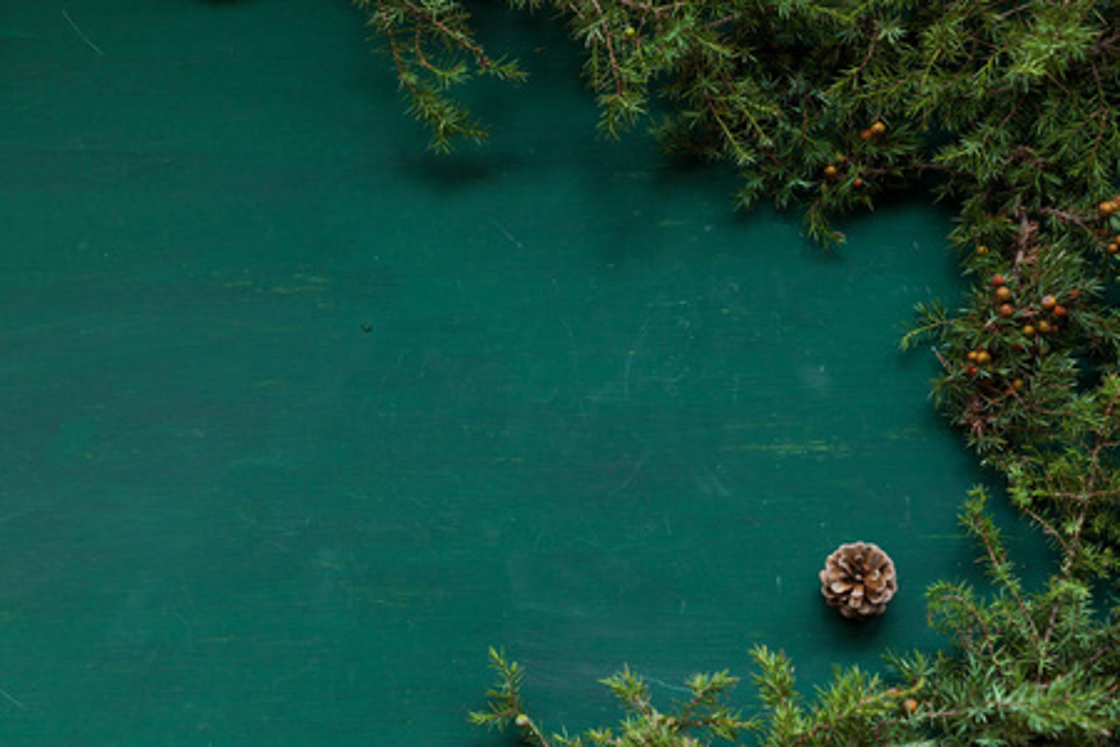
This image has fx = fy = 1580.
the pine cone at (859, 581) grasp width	4.0 cm
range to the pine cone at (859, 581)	86.5 cm
